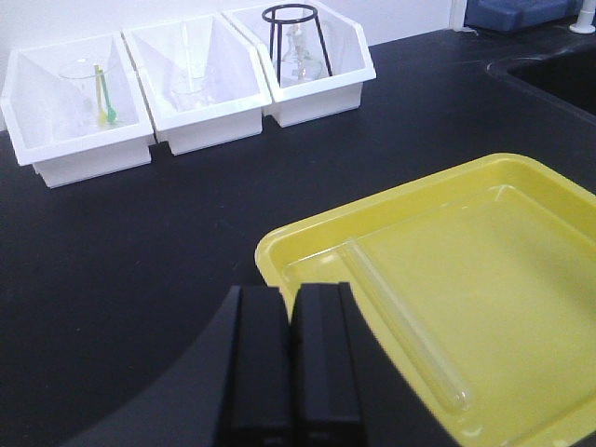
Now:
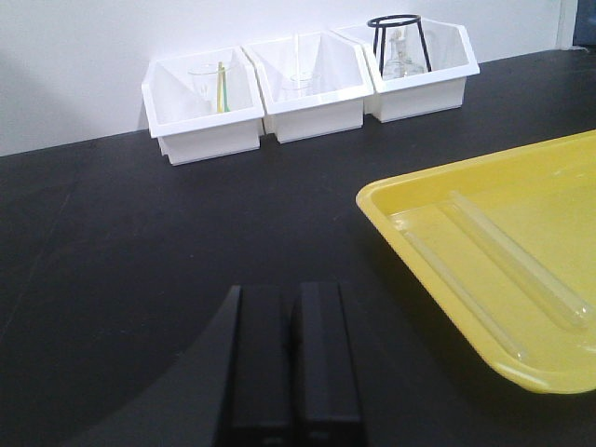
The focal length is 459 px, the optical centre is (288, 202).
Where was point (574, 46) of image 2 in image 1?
[465, 27]
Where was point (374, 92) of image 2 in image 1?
[272, 102]
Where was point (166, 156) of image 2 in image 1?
[40, 177]
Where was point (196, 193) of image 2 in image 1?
[81, 232]
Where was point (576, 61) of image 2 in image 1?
[466, 48]
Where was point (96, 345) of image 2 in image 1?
out of view
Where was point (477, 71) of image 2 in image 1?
[373, 76]
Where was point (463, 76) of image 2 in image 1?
[360, 82]
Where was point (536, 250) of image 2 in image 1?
[425, 305]
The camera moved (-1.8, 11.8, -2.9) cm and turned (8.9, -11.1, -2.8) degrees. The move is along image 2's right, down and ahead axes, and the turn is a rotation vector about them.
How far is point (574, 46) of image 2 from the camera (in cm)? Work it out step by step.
Same point in image 1: (465, 27)
Lens distortion: small
With the camera's turn undone = (465, 27) rotated by (-8.9, 11.1, 2.8) degrees = (573, 103)
Shift in y = 103 − 46 = 57 px
Pixels from centre = 103 − 202 = -99 px
Depth = (focal length × move down − pixels from centre × move ahead) / shift = (459 × 11.8 − (-99) × (-2.9)) / 57 = (5416.2 − 287.1) / 57 = 5129.1 / 57 = 90.0 cm
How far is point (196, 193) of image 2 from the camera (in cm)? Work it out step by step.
Same point in image 1: (81, 232)
Lens distortion: small
With the camera's turn undone = (81, 232) rotated by (-8.9, 11.1, 2.8) degrees = (175, 293)
Shift in y = 293 − 193 = 100 px
Pixels from centre = 293 − 202 = 91 px
Depth = (focal length × move down − pixels from centre × move ahead) / shift = (459 × 11.8 − 91 × (-2.9)) / 100 = (5416.2 − (-263.9)) / 100 = 5680.1 / 100 = 56.8 cm
